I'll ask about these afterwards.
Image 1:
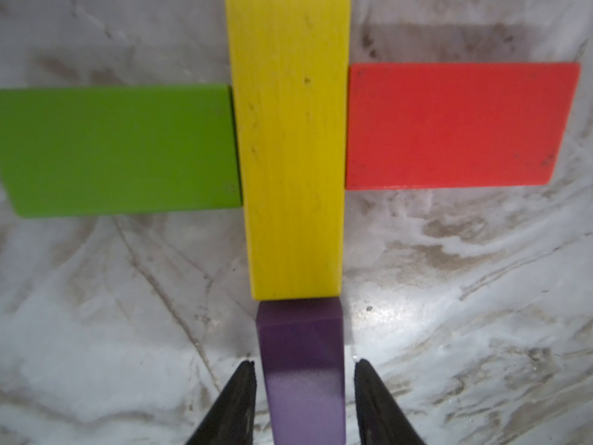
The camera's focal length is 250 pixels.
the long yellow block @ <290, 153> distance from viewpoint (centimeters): 6.7
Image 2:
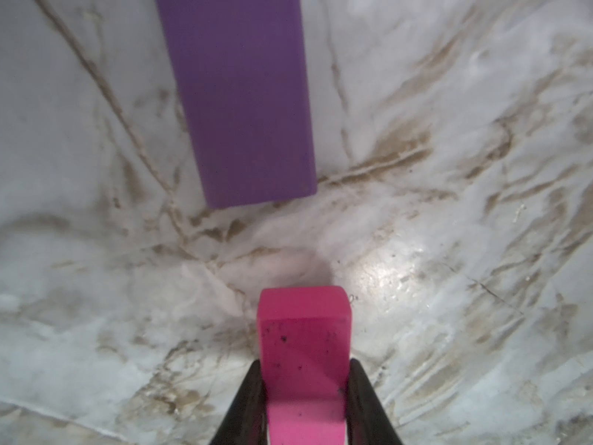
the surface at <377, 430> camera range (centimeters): 5.9
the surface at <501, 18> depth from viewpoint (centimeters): 6.6
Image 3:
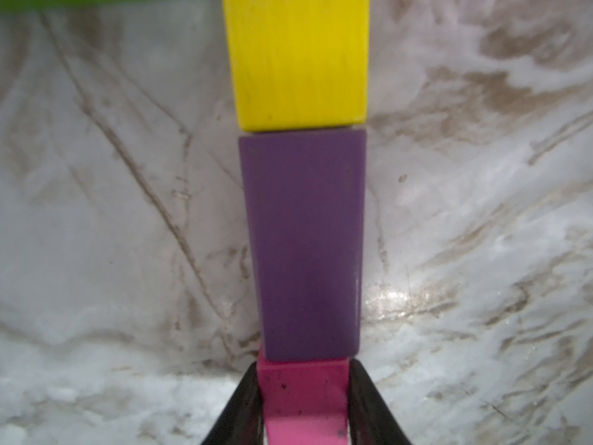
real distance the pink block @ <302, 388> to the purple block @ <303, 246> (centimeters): 4.5
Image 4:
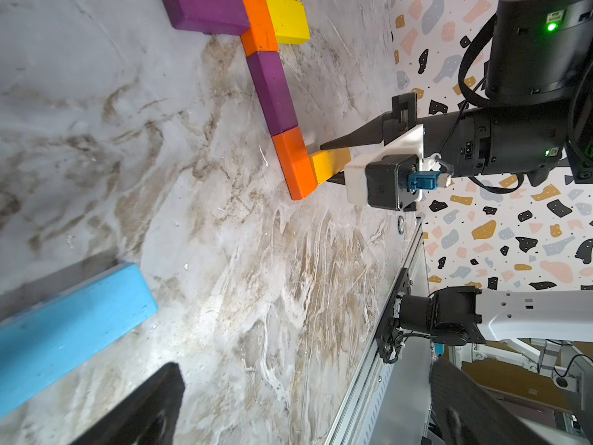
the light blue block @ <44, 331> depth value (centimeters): 10.4
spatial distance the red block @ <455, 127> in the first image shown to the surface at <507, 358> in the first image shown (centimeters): 10.5
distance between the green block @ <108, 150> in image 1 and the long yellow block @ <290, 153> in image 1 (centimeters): 4.6
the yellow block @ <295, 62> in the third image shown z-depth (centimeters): 5.2
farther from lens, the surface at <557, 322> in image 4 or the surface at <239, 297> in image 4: surface at <557, 322> in image 4
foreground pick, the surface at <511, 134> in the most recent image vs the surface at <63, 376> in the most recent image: surface at <63, 376> in the most recent image
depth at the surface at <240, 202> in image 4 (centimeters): 20.4
